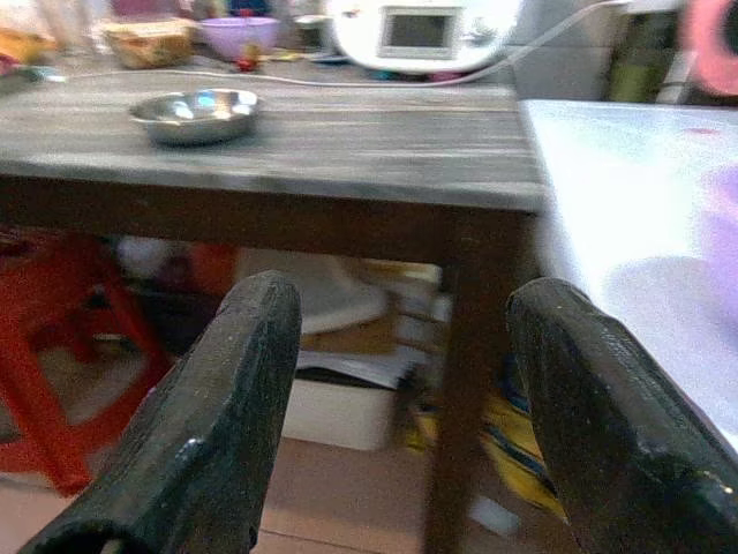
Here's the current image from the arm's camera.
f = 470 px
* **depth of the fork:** No fork in this image
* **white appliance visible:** Yes
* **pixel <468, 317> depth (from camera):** 0.435 metres
